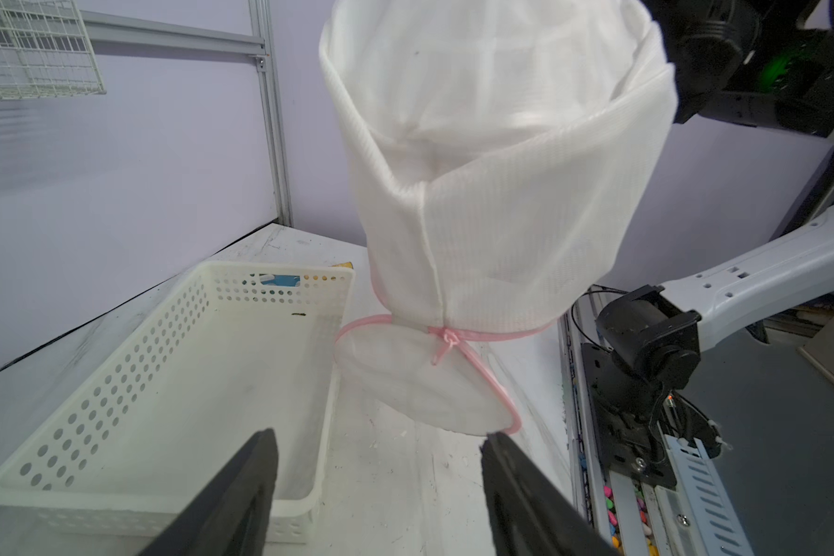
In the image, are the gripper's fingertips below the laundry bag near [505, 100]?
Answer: yes
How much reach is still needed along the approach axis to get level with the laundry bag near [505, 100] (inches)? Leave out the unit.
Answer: 2.6
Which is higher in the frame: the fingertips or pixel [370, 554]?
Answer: the fingertips
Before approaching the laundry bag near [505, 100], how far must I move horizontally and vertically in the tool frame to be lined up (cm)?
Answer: right by 4.4, then up by 8.8
